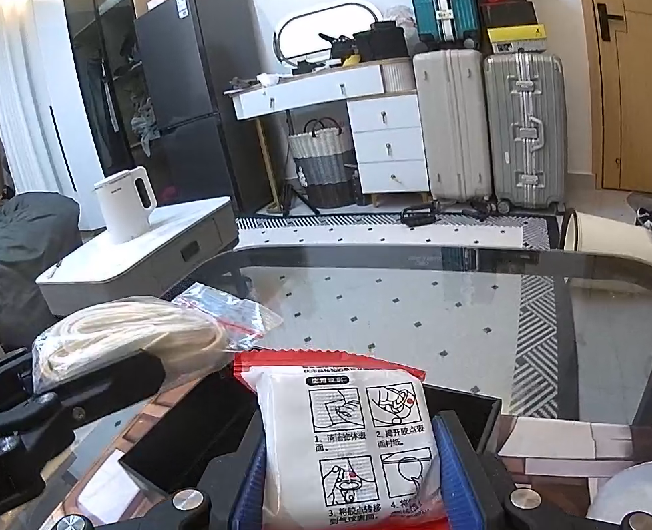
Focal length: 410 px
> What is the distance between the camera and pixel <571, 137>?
Around 1871 millimeters.
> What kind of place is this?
A room in a home
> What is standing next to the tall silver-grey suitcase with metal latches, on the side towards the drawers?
Another large, pale suitcase is standing next to it.
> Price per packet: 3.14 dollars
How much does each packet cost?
Each packet costs 3.14 dollars.
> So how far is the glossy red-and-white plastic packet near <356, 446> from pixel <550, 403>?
Around 236 millimeters.
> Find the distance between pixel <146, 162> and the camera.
Around 2594 millimeters.
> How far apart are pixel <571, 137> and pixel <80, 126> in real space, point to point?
Around 3323 millimeters.
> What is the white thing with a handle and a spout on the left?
It is a white kettle or jug.
